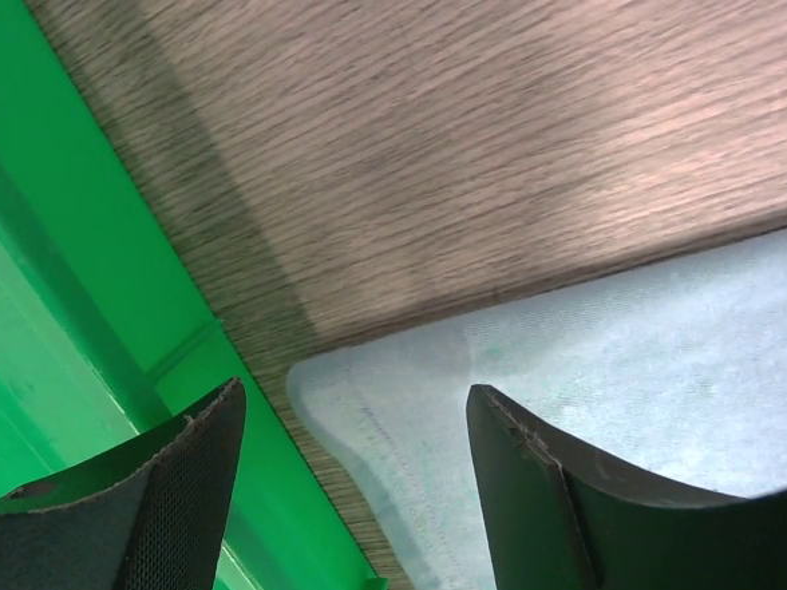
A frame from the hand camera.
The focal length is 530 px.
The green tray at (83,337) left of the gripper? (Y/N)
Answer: Y
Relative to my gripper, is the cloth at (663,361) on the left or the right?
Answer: right
